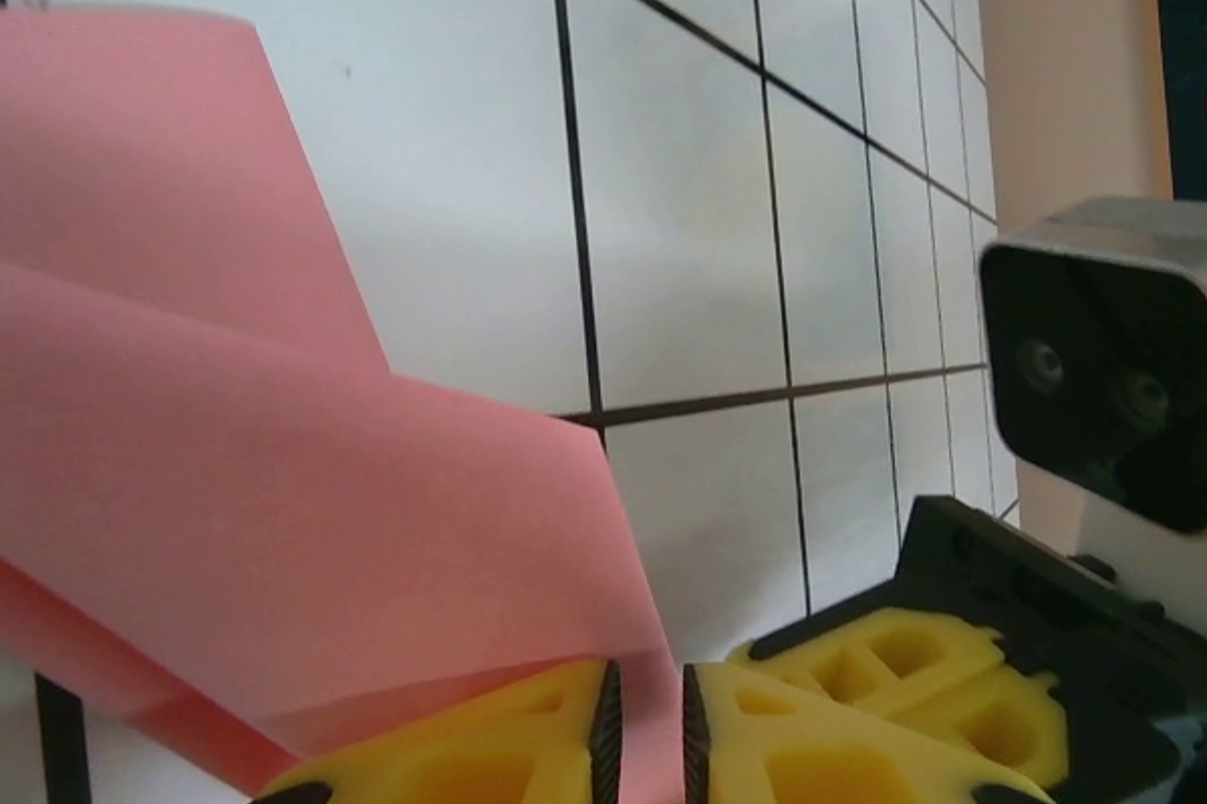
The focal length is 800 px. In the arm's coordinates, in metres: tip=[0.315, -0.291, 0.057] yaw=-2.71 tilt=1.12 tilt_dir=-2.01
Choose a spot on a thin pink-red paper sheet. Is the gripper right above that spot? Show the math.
Thin pink-red paper sheet: pixel (279, 549)
Where the gripper would land: (384, 662)
Offset right in the image ≈ -0.028 m
Offset up in the image ≈ 0.017 m
Image right, in the arm's axes = (cos(yaw), sin(yaw)) = (cos(-2.71), sin(-2.71)) = (-0.908, -0.418)
Image up, in the arm's axes = (-sin(yaw), cos(yaw)) = (0.418, -0.908)
Move = offset right · image right + offset up · image up = -0.028 · (-0.908, -0.418) + 0.017 · (0.418, -0.908) = (0.033, -0.004) m
New position = tip + move = (0.315, -0.291) + (0.033, -0.004) = (0.348, -0.295) m
Length of the move = √(0.033² + (-0.004)²) = 0.033 m
Lined up (within 0.02 m)? 0.033 ≥ 0.02, so no
